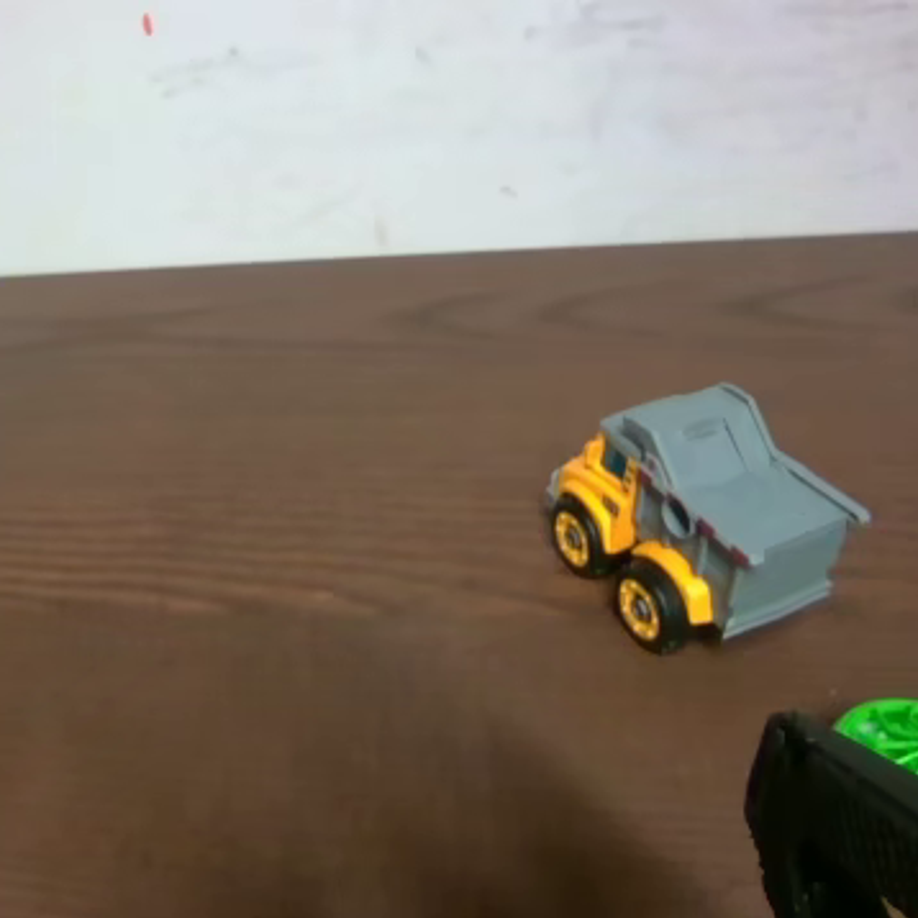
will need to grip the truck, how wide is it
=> From the image, the width of the truck is estimated at 88 mm.
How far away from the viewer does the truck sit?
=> Measured from the camera, the truck is 265 mm away.
